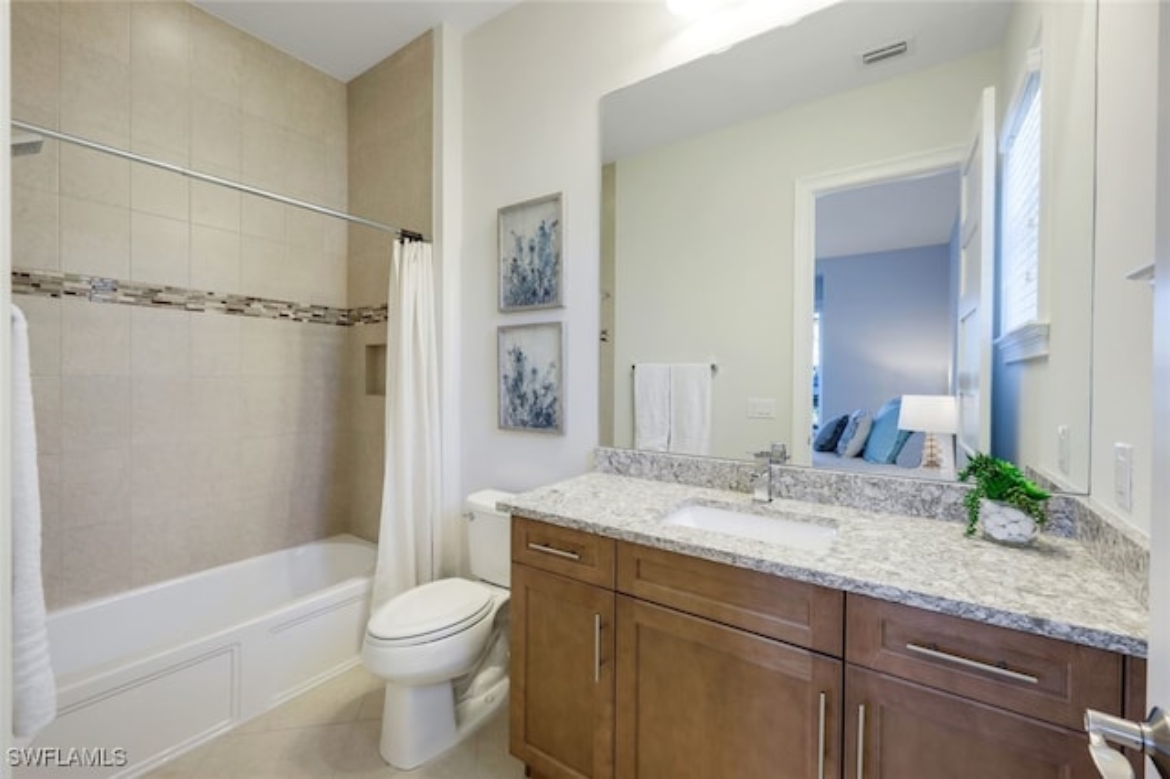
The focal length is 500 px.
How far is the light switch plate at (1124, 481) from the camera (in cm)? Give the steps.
Edges: (1123, 442), (1123, 511)
Real size ≈ 12.7 cm
Apparent size = 511 - 442 = 69 px
Depth = focal length * real size / apparent size = 500 * 12.7 / 69 = 92.0 cm
